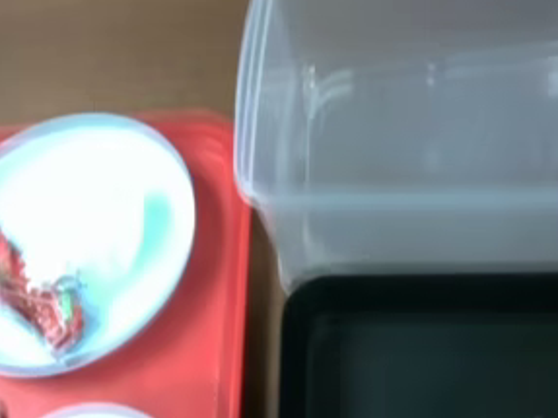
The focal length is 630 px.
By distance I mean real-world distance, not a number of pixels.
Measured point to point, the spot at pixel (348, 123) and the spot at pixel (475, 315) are 152 mm apart.
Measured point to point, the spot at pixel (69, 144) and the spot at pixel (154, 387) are 188 mm apart.
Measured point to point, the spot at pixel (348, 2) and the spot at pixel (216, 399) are 253 mm apart.
